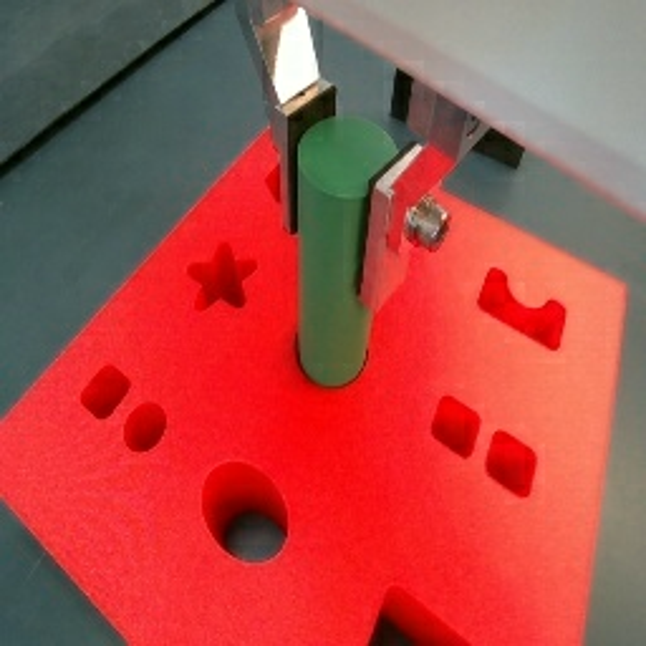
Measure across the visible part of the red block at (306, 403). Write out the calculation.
Physical span ≈ 25.1 cm
Opposite edges: (49, 370), (607, 443)
Apparent span = √((607 - 49)² + (443 - 370)²) = 563 px
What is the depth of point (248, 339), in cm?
19.1
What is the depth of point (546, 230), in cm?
30.3
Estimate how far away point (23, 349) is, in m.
0.243
